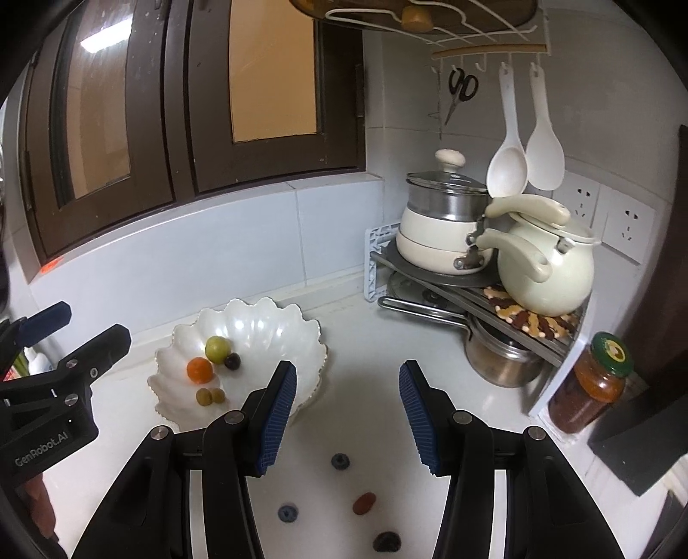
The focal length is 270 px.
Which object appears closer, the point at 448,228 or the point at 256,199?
the point at 448,228

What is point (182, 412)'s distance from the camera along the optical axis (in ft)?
0.99

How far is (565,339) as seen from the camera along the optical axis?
10.44 inches

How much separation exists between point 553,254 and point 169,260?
0.58 meters

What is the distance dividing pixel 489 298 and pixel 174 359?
513 millimetres

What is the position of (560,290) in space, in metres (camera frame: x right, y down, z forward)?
(0.272, -0.007, 0.260)

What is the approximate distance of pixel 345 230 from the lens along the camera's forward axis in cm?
52.7

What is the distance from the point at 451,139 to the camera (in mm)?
393

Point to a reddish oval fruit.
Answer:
[364, 504]

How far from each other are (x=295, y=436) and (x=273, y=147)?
492 millimetres

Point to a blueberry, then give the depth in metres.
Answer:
[339, 460], 0.282 metres

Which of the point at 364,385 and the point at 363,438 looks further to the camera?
the point at 364,385

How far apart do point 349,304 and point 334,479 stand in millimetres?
370

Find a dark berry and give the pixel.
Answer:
[387,541]

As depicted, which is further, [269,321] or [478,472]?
[269,321]

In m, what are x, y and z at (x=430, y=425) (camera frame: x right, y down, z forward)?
(0.026, 0.041, 0.073)

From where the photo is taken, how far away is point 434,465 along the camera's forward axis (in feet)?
0.21

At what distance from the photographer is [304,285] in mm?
544

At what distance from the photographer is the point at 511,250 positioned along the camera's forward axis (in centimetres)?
26.1

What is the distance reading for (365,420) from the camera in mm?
342
